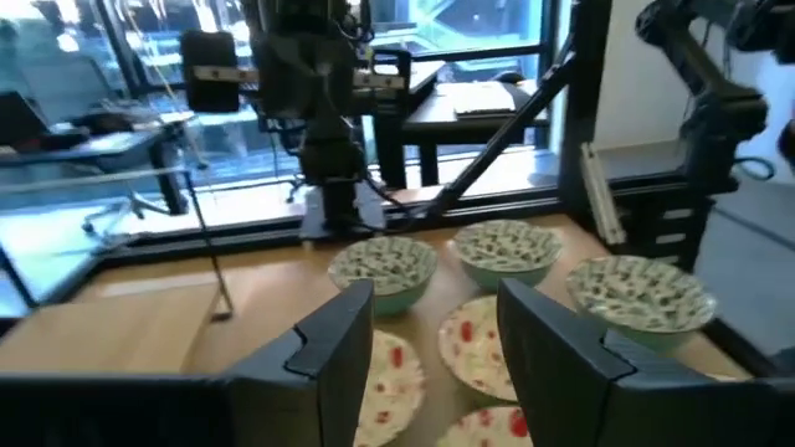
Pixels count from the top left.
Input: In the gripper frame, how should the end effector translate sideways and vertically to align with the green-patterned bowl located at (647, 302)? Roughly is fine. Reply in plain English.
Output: Move the gripper 0.24m to the right and 0.15m down.
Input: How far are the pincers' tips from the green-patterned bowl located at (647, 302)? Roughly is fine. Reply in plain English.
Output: 0.38m, roughly.
